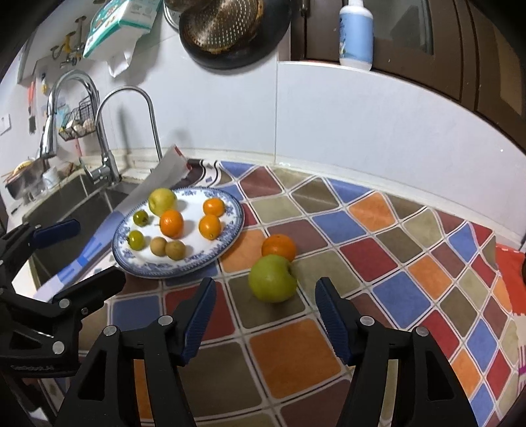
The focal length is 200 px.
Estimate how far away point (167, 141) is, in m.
0.449
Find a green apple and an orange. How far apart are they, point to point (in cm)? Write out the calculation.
Green apple: at (272, 279), depth ≈ 18.3 cm
Orange: at (278, 247), depth ≈ 22.7 cm
Gap across the image ≈ 2.6 cm
Depth gap = 22.7 - 18.3 = 4.4 cm
Distance = sqrt(gap across the image^2 + depth gap^2) = sqrt(2.6^2 + 4.4^2) = 5.1 cm
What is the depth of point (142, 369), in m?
0.132
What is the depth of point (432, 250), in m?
0.257
